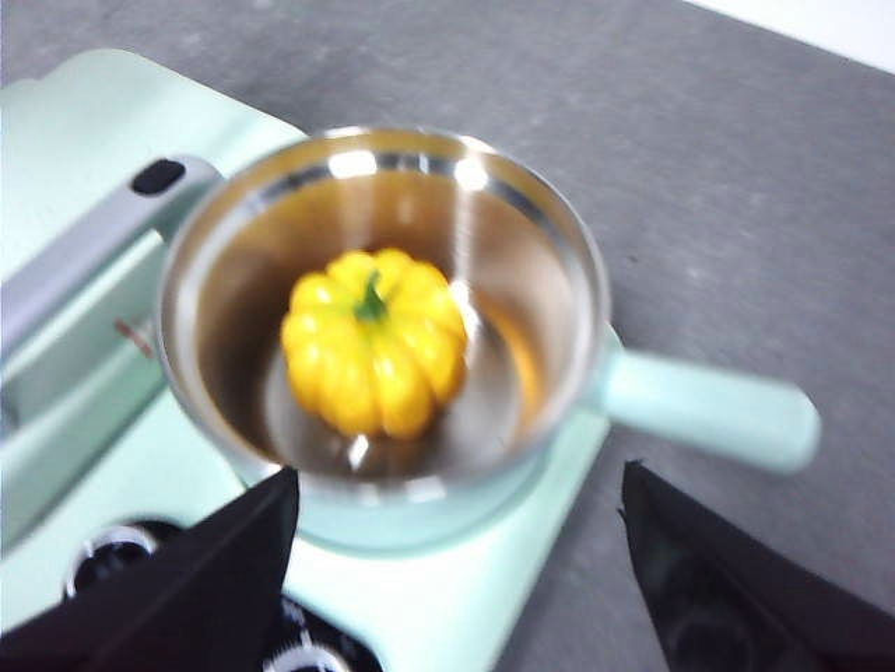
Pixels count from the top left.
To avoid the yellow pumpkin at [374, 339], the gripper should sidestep right.
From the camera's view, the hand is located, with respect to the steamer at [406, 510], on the right.
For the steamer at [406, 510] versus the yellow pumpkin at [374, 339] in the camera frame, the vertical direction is down.
